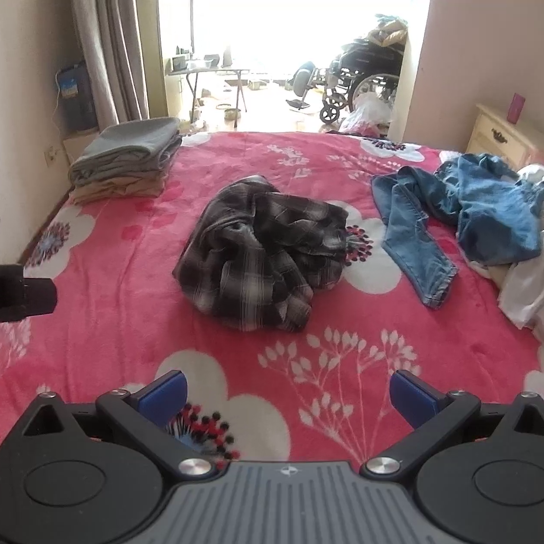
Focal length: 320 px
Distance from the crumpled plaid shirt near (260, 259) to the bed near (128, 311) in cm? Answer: 21.8
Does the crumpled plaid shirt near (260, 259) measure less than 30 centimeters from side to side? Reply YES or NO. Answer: YES.
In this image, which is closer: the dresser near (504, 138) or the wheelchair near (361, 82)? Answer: dresser
